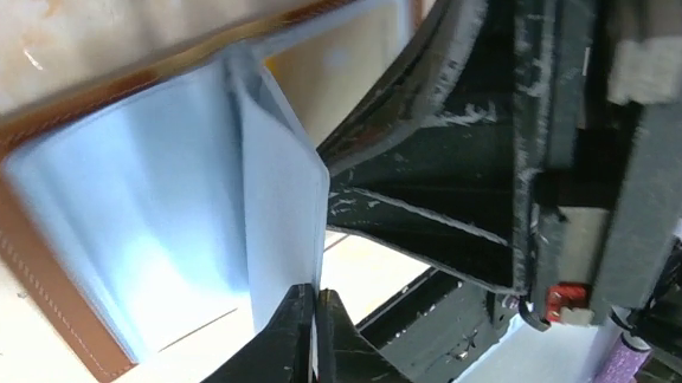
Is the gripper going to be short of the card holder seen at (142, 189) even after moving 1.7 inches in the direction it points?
no
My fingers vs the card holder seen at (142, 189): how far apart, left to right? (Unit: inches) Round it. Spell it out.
left two inches
